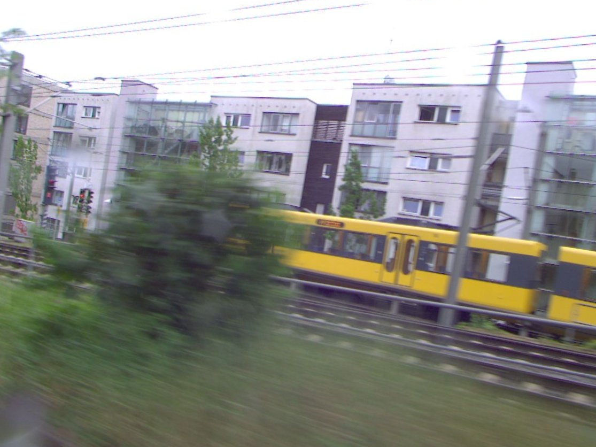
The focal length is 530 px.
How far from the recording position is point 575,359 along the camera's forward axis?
34.6ft

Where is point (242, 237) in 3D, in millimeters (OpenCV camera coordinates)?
(-460, 119, 4409)

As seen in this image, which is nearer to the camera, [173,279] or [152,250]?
[173,279]

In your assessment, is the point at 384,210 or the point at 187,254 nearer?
the point at 187,254

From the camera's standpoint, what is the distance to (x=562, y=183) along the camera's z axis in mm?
26242

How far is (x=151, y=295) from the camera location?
464 cm

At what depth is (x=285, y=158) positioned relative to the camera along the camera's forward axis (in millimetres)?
37711

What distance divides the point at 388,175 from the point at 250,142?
11439 mm

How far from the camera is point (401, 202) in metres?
32.1

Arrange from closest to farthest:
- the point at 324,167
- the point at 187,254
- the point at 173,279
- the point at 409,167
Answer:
the point at 173,279 < the point at 187,254 < the point at 409,167 < the point at 324,167

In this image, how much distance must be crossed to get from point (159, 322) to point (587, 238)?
85.4ft

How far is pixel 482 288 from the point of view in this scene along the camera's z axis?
19579 mm

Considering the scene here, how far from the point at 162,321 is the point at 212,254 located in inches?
23.7

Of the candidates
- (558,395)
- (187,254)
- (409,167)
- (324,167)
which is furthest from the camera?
(324,167)

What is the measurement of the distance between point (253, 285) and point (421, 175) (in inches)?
1124

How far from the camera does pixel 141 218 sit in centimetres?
452

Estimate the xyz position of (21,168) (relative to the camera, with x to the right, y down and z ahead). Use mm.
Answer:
(-25952, -4852, 51640)

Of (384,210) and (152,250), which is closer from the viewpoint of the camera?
(152,250)

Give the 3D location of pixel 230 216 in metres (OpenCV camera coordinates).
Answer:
(-0.52, -0.05, 4.17)

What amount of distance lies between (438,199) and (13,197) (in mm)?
48471

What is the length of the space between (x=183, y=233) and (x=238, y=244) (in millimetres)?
540

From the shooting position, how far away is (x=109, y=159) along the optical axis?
162 ft

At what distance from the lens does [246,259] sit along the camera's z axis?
4301 millimetres
